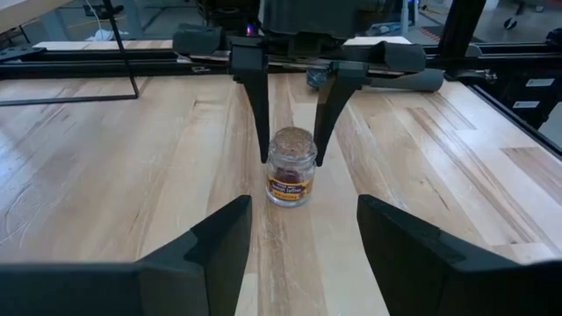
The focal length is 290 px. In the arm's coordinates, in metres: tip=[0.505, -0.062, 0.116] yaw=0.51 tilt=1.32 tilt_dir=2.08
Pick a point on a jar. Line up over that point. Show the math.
Jar: pixel (291, 162)
Spot straight below the gripper: below the picture
Offset right in the picture: about -0.005 m
Offset up in the picture: about 0.098 m
Picture right, in the arm's axes = (cos(yaw), sin(yaw)) = (cos(0.51), sin(0.51)) = (0.873, 0.488)
Picture up, in the arm's axes = (-sin(yaw), cos(yaw)) = (-0.488, 0.873)
Move = offset right * picture right + offset up * picture up = -0.005 * (0.873, 0.488) + 0.098 * (-0.488, 0.873) = (-0.052, 0.083) m
New position = tip + move = (0.505, -0.062) + (-0.052, 0.083) = (0.453, 0.021) m
Distance to move = sqrt((-0.052)^2 + 0.083^2) = 0.098 m
Lined up before the move (within 0.02 m)? 0.098 >= 0.02, so no
